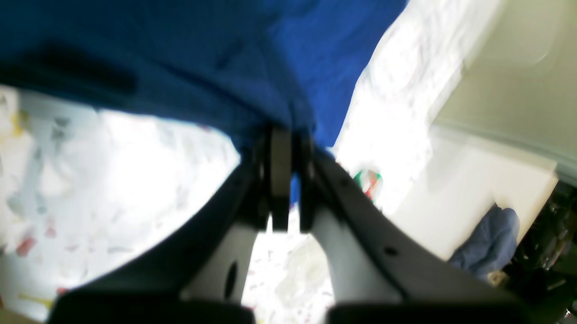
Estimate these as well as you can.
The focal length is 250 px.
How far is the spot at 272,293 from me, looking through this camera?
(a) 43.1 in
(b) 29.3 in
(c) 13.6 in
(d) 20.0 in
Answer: c
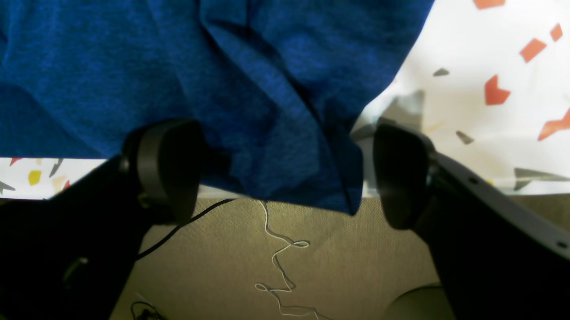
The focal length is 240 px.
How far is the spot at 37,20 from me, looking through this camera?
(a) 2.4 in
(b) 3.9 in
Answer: b
